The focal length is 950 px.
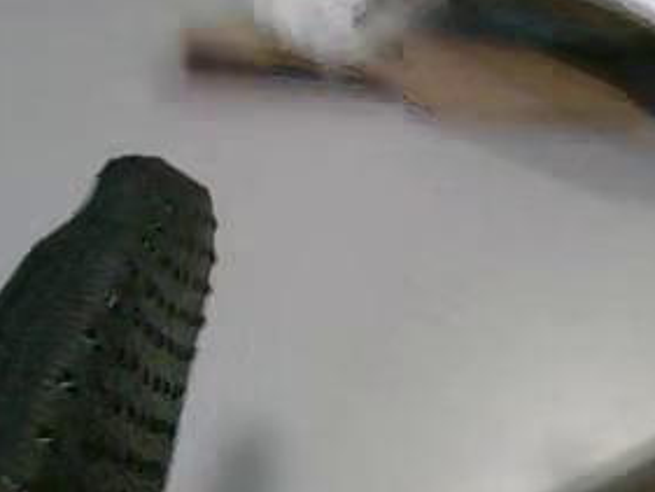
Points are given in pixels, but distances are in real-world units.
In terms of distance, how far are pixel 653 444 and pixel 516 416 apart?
3.0 cm

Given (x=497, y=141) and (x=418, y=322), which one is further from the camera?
(x=497, y=141)

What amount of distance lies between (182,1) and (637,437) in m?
0.225

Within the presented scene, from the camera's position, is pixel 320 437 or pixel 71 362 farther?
pixel 320 437

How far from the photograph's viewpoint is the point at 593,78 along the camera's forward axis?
312 millimetres

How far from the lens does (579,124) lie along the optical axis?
0.296m

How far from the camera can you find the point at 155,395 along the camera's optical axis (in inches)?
3.35

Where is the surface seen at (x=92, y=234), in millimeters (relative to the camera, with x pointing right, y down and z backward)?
(-20, -1, -84)

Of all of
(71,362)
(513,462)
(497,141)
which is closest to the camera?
(71,362)

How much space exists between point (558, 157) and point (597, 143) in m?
0.017

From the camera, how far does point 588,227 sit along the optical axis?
0.259 metres

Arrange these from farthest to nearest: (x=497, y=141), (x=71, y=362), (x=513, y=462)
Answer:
1. (x=497, y=141)
2. (x=513, y=462)
3. (x=71, y=362)

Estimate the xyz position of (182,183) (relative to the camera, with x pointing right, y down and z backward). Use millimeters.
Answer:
(-15, -7, -98)

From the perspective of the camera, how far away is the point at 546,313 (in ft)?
0.759

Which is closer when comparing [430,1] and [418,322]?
[418,322]

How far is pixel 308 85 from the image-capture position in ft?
0.993

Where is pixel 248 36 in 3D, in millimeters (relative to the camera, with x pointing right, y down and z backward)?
(-27, -72, -319)

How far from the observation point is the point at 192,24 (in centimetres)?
33.2

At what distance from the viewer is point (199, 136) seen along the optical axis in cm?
27.8

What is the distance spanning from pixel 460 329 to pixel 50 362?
16.5 cm

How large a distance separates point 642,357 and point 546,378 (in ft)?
0.084

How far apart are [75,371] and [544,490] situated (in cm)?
14.7

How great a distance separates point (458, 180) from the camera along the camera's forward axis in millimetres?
270
